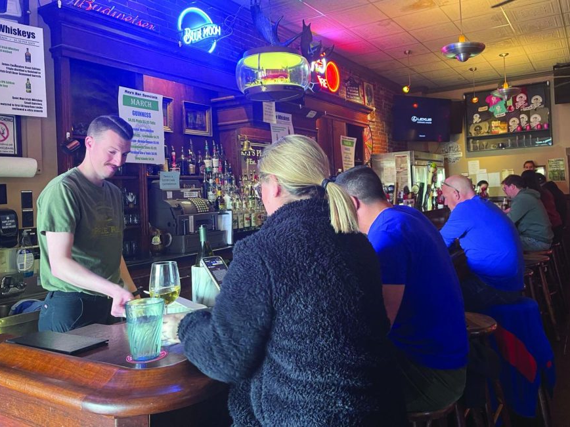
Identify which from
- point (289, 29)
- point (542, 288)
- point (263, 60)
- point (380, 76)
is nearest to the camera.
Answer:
point (263, 60)

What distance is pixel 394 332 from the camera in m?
1.89

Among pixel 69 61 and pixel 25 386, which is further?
pixel 69 61

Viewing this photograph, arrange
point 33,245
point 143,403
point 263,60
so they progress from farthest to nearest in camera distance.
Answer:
point 263,60 > point 33,245 > point 143,403

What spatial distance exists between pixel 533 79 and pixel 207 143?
24.3ft

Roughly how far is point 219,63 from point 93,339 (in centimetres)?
420

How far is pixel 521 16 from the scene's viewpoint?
6.14 metres

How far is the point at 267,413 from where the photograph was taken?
1137 millimetres

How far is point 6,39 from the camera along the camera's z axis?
322 centimetres

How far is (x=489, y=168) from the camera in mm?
9959

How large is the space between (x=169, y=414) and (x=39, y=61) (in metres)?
3.10

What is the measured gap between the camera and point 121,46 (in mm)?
3916

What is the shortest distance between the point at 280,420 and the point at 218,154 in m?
4.23

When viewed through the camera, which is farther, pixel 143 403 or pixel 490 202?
pixel 490 202

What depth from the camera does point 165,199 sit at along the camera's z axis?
170 inches

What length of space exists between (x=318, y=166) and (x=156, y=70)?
11.0ft

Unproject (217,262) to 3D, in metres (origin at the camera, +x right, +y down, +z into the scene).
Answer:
(-0.25, 0.18, 1.75)

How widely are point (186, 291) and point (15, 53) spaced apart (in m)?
2.08

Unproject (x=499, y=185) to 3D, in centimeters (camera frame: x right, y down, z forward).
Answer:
(442, -58, 982)

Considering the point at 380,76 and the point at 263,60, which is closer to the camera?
the point at 263,60

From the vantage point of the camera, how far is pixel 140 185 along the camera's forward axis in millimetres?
4220

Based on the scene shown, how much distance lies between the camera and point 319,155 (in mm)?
1402

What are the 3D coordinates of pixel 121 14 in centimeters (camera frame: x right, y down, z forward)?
(-139, -170, 406)
